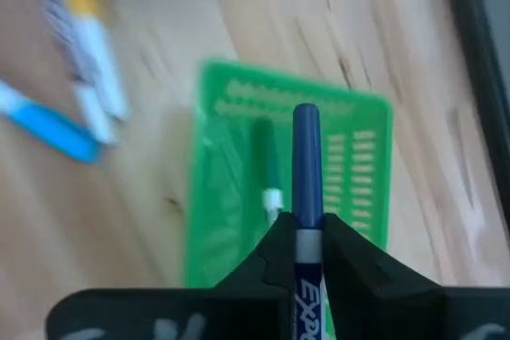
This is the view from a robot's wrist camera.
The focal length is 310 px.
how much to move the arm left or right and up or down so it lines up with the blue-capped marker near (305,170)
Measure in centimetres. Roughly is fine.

0 centimetres left, then 2 centimetres up

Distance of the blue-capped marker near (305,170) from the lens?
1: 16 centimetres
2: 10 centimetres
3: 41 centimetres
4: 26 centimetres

2

